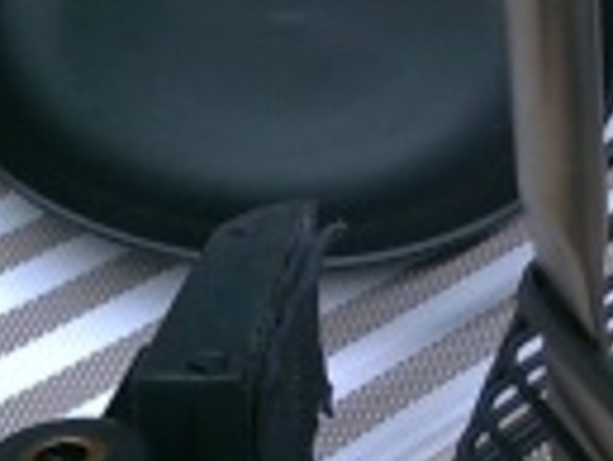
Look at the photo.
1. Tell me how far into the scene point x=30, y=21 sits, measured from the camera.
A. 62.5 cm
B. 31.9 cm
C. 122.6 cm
B. 31.9 cm
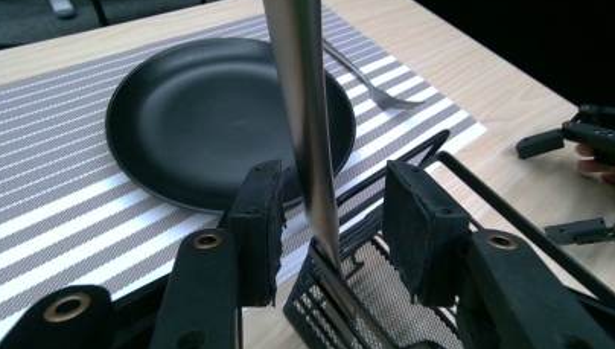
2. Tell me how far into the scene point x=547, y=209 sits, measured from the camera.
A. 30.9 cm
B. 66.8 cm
A. 30.9 cm
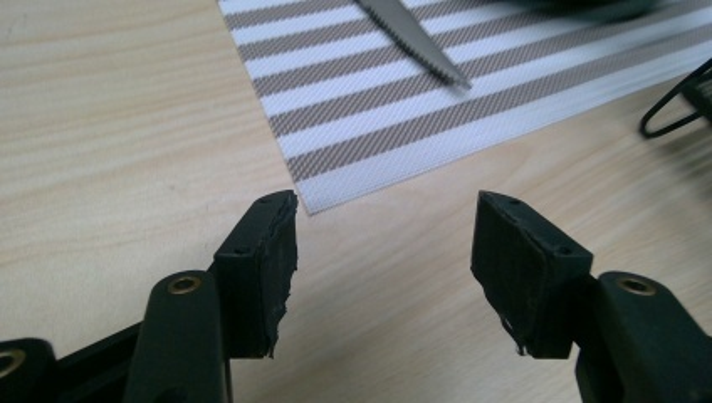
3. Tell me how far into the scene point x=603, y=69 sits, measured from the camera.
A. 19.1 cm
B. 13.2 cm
A. 19.1 cm
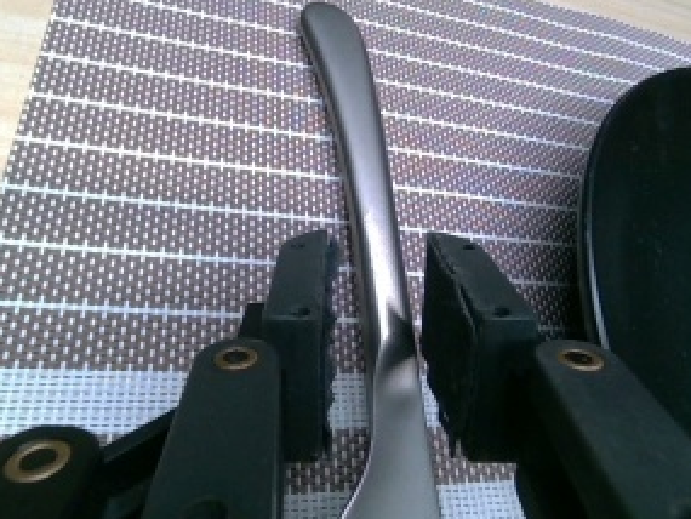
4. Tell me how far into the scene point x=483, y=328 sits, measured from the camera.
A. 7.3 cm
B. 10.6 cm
A. 7.3 cm
